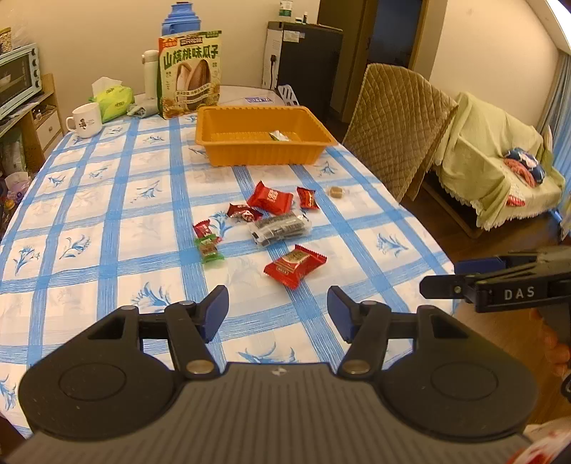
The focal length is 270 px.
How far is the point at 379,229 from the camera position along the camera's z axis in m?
0.426

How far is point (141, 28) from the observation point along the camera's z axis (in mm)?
933

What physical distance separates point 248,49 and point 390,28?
3454mm

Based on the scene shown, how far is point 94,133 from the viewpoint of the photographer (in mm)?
581

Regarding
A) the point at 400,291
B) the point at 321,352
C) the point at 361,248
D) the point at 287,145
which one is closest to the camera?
the point at 321,352

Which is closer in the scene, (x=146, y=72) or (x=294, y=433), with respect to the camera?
(x=294, y=433)

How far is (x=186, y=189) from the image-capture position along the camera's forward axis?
444mm

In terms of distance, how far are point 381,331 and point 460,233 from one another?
6.675 ft

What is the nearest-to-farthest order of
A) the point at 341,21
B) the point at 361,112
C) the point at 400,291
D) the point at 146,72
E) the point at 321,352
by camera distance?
the point at 321,352 → the point at 400,291 → the point at 146,72 → the point at 361,112 → the point at 341,21

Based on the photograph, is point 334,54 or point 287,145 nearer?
point 287,145

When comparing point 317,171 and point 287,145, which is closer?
point 287,145

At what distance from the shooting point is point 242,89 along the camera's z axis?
940mm

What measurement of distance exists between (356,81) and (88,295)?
311.9 centimetres

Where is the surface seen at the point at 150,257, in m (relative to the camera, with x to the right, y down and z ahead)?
(-0.173, 0.043, 0.330)

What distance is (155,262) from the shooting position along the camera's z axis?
32.5cm

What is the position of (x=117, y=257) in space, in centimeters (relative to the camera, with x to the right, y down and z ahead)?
(-22.3, 4.5, 32.0)

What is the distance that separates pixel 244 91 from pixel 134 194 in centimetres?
69.5

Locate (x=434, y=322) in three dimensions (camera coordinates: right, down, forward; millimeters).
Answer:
(56, 35, 79)

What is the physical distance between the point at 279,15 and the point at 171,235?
4.234 feet

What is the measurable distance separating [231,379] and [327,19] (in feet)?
10.281

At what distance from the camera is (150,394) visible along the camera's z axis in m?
0.046

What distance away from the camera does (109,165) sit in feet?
1.579

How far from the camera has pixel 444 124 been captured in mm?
730
